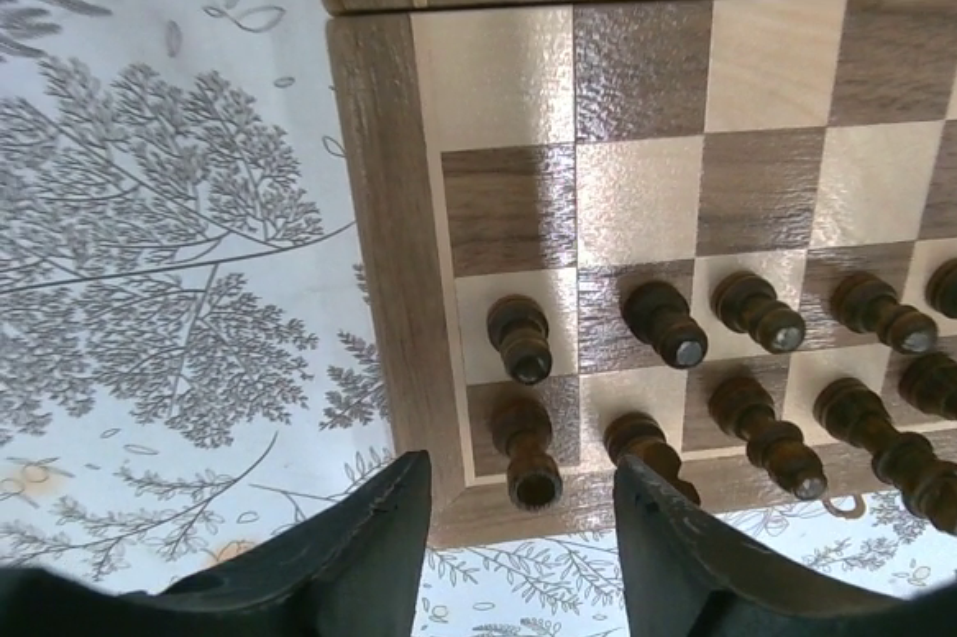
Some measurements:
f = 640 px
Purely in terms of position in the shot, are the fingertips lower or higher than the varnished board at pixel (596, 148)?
Lower
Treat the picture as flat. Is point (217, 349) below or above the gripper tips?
Above
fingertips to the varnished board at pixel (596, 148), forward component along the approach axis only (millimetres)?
55 millimetres
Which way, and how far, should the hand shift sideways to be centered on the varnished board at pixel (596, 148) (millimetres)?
Right: 18 millimetres
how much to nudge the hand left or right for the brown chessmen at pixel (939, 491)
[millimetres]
Right: 98 millimetres
